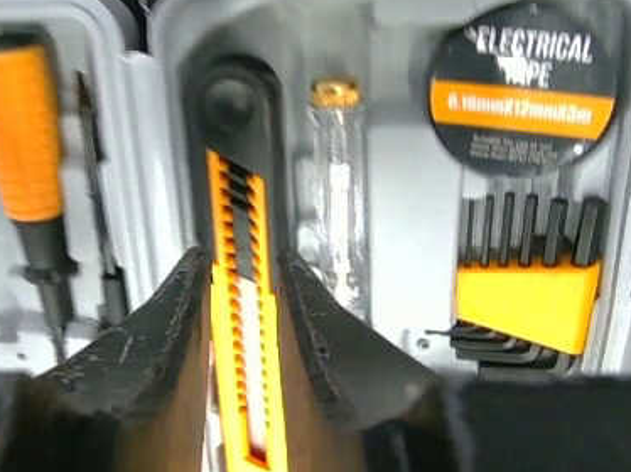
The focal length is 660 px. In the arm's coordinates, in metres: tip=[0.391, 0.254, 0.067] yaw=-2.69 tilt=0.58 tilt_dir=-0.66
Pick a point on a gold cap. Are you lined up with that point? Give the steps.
Gold cap: pixel (334, 93)
Where the gripper would land: (287, 205)
Gap right in the image ≈ 0.012 m
Gap up in the image ≈ 0.032 m
Image right, in the arm's axes = (cos(yaw), sin(yaw)) = (cos(-2.69), sin(-2.69)) = (-0.900, -0.436)
Image up, in the arm's axes = (-sin(yaw), cos(yaw)) = (0.436, -0.900)
Move = gap right * image right + gap up * image up = 0.012 * (-0.900, -0.436) + 0.032 * (0.436, -0.900) = (0.003, -0.034) m
New position = tip + move = (0.391, 0.254) + (0.003, -0.034) = (0.394, 0.220) m
Length of the move = sqrt(0.003^2 + (-0.034)^2) = 0.034 m
Lined up (within 0.02 m)? 0.034 >= 0.02, so no
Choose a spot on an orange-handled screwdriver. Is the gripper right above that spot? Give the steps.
Orange-handled screwdriver: pixel (16, 85)
Where the gripper would land: (287, 205)
Gap right in the image ≈ -0.078 m
Gap up in the image ≈ 0.031 m
Image right, in the arm's axes = (cos(yaw), sin(yaw)) = (cos(-2.69), sin(-2.69)) = (-0.900, -0.436)
Image up, in the arm's axes = (-sin(yaw), cos(yaw)) = (0.436, -0.900)
Move = gap right * image right + gap up * image up = -0.078 * (-0.900, -0.436) + 0.031 * (0.436, -0.900) = (0.084, 0.006) m
New position = tip + move = (0.391, 0.254) + (0.084, 0.006) = (0.475, 0.260) m
Length of the move = sqrt(0.084^2 + 0.006^2) = 0.084 m
Lined up (within 0.02 m)? 0.084 >= 0.02, so no
